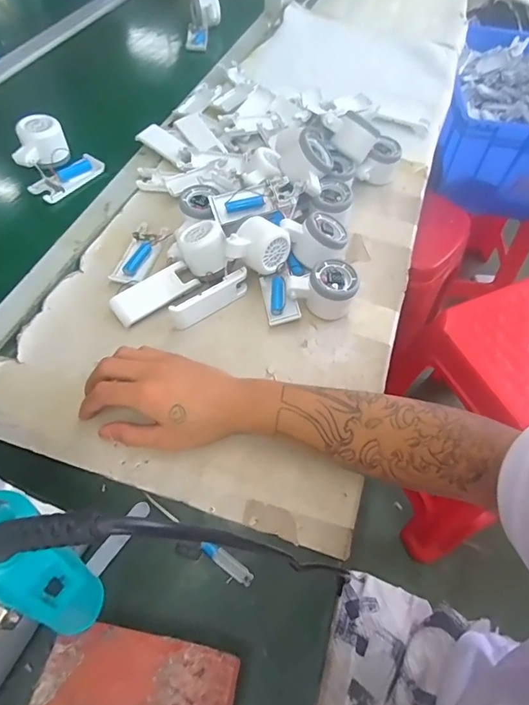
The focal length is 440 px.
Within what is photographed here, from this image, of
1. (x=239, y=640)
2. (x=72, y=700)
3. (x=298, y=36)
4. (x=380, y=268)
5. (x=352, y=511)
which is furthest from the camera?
(x=298, y=36)

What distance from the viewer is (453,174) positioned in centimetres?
101.1

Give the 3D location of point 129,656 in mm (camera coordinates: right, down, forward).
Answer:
(-94, 213, 323)

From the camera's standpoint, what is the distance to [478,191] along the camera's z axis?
101.7 centimetres

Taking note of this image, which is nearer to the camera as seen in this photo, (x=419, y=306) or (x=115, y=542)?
(x=115, y=542)

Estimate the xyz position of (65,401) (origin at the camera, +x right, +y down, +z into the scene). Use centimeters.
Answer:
(-20.2, 5.0, 46.8)

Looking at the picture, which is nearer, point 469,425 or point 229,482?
point 469,425

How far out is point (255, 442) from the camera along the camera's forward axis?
0.46m

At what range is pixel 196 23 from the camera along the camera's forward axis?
37.18 inches

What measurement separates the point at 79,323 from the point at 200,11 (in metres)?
0.80

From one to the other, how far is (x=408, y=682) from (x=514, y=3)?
5.773ft

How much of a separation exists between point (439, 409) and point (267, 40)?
921 mm

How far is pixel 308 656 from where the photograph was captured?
36.1cm

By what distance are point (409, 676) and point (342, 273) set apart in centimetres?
44.4

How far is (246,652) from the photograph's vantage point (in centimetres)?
35.8

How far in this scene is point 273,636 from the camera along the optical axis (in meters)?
0.36

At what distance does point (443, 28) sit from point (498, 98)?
265 millimetres

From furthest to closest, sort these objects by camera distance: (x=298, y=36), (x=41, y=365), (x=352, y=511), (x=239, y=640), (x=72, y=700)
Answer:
(x=298, y=36) → (x=41, y=365) → (x=352, y=511) → (x=239, y=640) → (x=72, y=700)

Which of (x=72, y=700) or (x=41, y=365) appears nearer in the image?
(x=72, y=700)

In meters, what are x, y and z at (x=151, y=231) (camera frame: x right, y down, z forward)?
(-0.151, -0.163, 0.601)

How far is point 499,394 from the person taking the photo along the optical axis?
2.428ft

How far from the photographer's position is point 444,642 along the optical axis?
0.48m

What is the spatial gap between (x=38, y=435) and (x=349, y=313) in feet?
1.21
